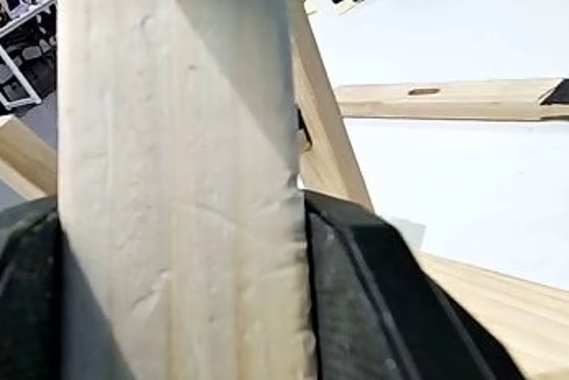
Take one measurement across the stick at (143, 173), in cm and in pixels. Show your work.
True size ≈ 3.9 cm
Endpoints: (60, 174), (294, 173)
Size in the image = sqrt((294 - 60)^2 + (174 - 173)^2) = 234 px
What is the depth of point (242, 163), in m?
0.083
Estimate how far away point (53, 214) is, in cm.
8.2
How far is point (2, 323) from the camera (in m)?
0.062
